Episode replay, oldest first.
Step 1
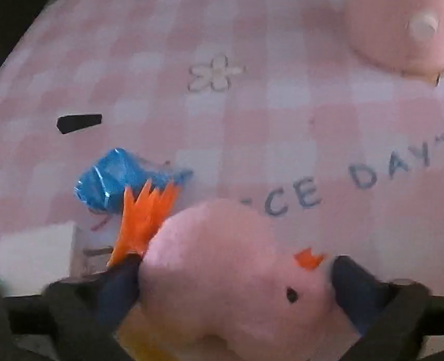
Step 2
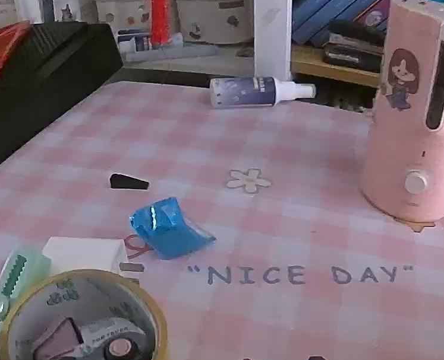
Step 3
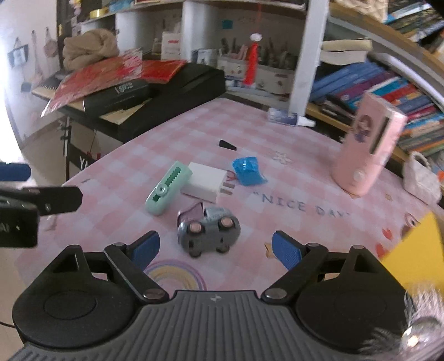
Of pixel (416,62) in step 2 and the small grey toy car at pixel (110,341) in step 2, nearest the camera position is the small grey toy car at pixel (110,341) in step 2.
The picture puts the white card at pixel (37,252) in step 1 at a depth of 17.9 cm.
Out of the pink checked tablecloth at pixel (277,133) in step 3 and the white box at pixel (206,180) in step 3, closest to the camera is the white box.
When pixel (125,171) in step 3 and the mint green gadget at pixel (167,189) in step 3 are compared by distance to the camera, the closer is the mint green gadget at pixel (167,189) in step 3.
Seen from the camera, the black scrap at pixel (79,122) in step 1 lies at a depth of 26.3 cm.
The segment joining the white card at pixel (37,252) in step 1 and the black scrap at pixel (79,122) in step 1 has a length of 11.4 cm.
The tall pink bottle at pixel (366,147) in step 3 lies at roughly 25.1 cm from the camera.
